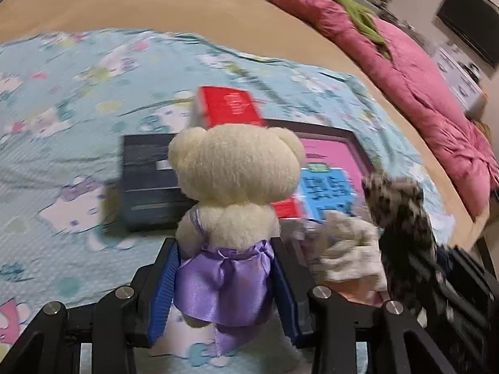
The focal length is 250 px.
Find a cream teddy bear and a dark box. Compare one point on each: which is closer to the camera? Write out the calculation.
Cream teddy bear: pixel (237, 169), depth ≈ 10.1 cm
Dark box: pixel (155, 201), depth ≈ 21.7 cm
Compare the depths: 10.1 < 21.7
Closer: cream teddy bear
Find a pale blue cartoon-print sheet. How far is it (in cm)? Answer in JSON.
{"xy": [48, 241], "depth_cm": 19.9}
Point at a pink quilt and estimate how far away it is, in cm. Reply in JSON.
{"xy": [411, 81], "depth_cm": 69.7}
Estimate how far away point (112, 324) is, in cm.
6.0
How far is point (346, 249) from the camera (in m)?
0.217
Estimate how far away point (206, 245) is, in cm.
10.3
